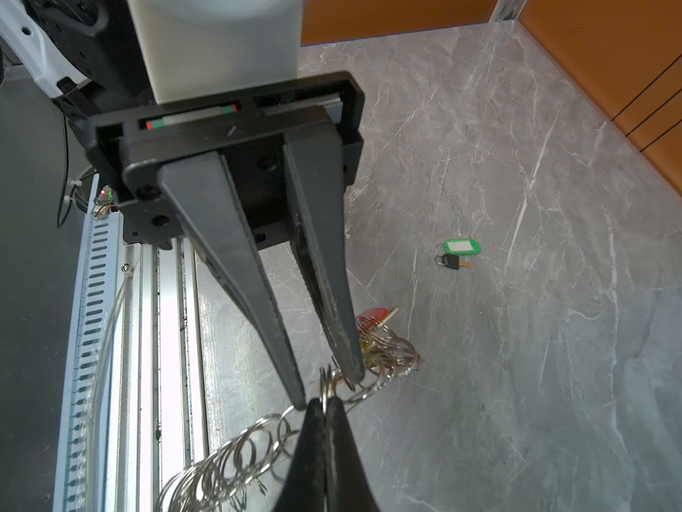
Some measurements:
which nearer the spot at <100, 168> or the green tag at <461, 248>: spot at <100, 168>
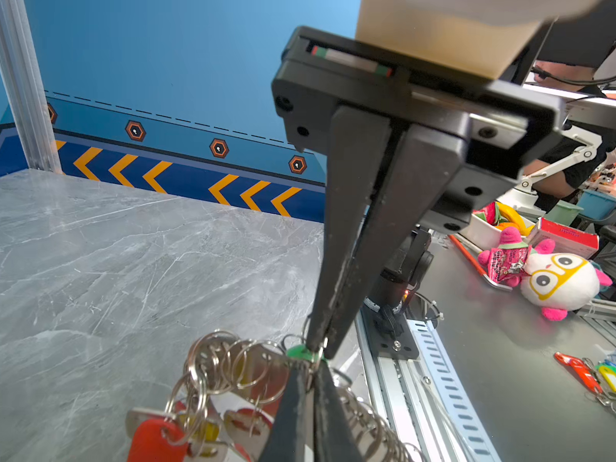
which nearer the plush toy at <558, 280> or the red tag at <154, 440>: red tag
